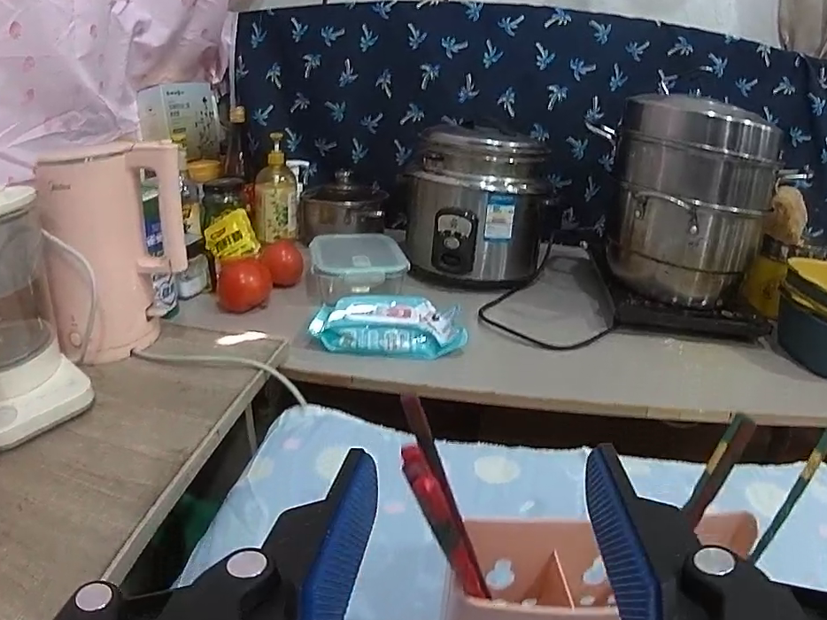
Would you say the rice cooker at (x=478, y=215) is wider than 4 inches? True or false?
True
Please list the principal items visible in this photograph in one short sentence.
The photograph shows a kettle, bottles, two tomatoes, a lidded container, a teal packet, a rice cooker, stacked steel pots and a pink holder with sticks.
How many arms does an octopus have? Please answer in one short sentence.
An octopus has eight arms.
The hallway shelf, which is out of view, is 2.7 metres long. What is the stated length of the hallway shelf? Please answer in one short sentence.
The hallway shelf is stated to be 2.7 metres long.
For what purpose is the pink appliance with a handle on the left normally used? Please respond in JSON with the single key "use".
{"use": "boiling water"}
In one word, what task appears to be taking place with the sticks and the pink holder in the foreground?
Sorting
